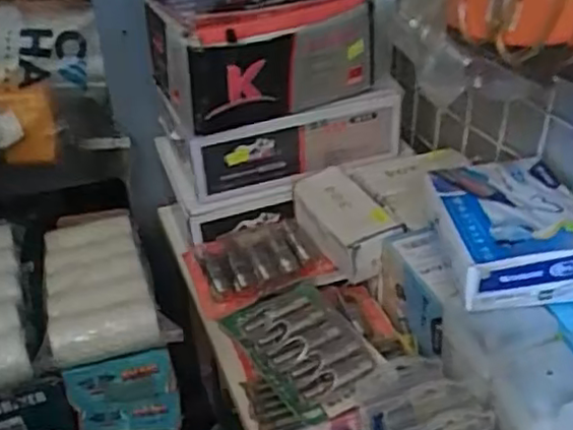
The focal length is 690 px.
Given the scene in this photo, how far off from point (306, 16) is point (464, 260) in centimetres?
27.4

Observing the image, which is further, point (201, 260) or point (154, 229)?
point (154, 229)

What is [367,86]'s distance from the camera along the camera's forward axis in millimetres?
696

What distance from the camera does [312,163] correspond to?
2.346 feet

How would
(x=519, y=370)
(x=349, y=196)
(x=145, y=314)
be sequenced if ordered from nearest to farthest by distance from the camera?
(x=519, y=370) → (x=145, y=314) → (x=349, y=196)

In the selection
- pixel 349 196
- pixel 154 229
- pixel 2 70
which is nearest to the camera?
pixel 349 196

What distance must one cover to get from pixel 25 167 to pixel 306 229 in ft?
1.088

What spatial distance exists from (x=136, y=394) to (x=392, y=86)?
15.04 inches

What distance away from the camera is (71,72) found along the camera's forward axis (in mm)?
770

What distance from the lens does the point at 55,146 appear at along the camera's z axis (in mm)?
780

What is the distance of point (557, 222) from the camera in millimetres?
503

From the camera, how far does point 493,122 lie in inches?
26.95

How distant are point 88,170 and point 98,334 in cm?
29.1

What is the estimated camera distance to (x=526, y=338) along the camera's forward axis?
48.4 centimetres

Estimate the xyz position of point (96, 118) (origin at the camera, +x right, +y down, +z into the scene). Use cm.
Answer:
(-21.1, -10.6, 76.9)

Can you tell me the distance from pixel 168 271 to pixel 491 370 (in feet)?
1.636

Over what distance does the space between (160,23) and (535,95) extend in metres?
0.347

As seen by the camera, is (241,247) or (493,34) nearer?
(493,34)

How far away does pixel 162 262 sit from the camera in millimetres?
876

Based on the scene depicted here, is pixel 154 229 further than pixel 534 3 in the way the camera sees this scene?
Yes

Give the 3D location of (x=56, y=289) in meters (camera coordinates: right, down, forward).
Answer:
(-0.213, 0.069, 0.628)

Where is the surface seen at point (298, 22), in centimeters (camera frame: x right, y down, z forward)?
(1.0, -16.9, 63.0)

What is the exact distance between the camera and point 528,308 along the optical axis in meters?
0.493
